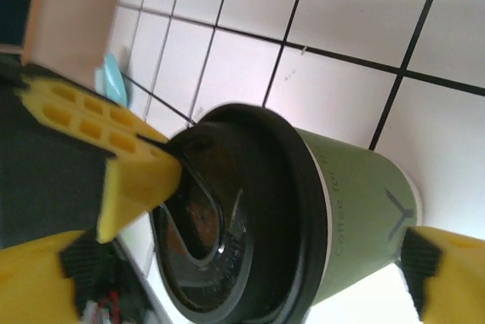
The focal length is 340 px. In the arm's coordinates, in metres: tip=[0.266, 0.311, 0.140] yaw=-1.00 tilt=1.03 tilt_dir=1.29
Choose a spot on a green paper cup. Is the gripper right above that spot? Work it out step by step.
Green paper cup: at (362, 202)
Spot straight below the gripper: (262, 245)
Offset right in the image ≈ 0.005 m
Offset up in the image ≈ 0.012 m
Image right, in the arm's axes = (cos(yaw), sin(yaw)) = (cos(-1.00), sin(-1.00)) = (0.540, -0.841)
Image up, in the arm's axes = (-sin(yaw), cos(yaw)) = (0.841, 0.540)
Move = offset right × image right + offset up × image up = 0.005 × (0.540, -0.841) + 0.012 × (0.841, 0.540) = (0.013, 0.002) m
Goal = tip + move = (0.266, 0.311) + (0.013, 0.002) = (0.279, 0.313) m
Distance to move = √(0.013² + 0.002²) = 0.013 m
Lined up (within 0.02 m)? 0.013 < 0.02, so yes
